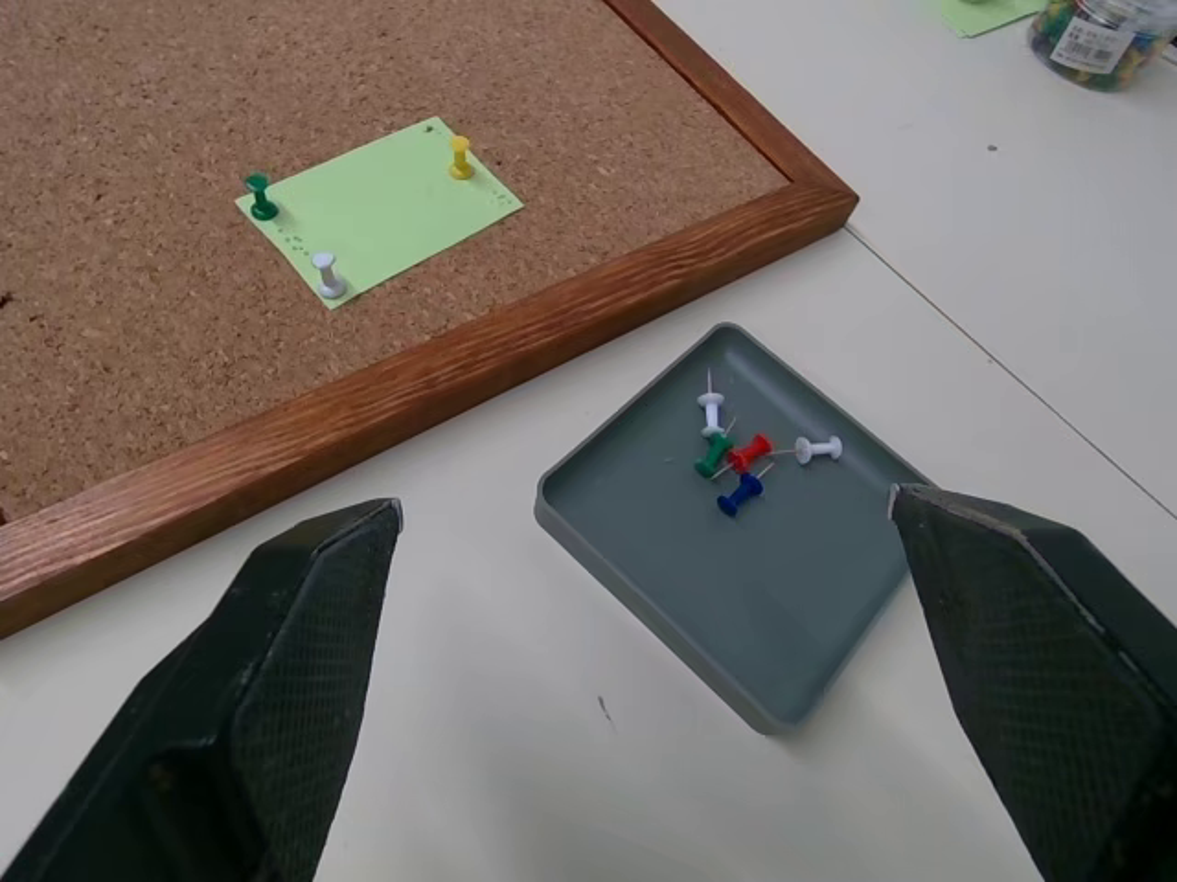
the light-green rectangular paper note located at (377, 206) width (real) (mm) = 69
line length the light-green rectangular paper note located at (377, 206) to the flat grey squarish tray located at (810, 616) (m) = 0.179
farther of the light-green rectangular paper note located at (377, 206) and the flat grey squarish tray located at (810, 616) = light-green rectangular paper note
